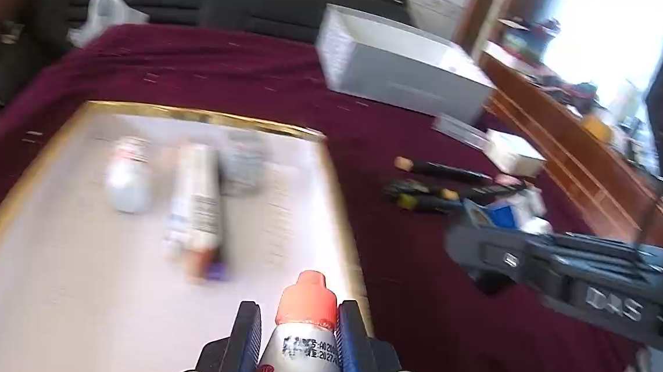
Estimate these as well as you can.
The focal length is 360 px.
On a slide of this picture viewed from its reverse side, which way from the orange cap at [307, 304] is the long tube, right or left? right
If a robot wrongly reported which side of the long tube the orange cap at [307, 304] is on, what did it report, left or right? left
Sweeping your gaze down the frame from its upper edge, which would you notice first, the long tube or the orange cap at [307, 304]? the long tube
If the picture were mirrored top-to-bottom, would the orange cap at [307, 304] then sit nearer the bottom edge than the long tube? no
Judging sizes from this photo as if everything were the same distance away, would you overestimate or underestimate the size of the orange cap at [307, 304] relative to the long tube? overestimate
If the camera focused exactly on the orange cap at [307, 304], would the long tube be blurred because it lies behind the focus or in front of the focus? behind the focus
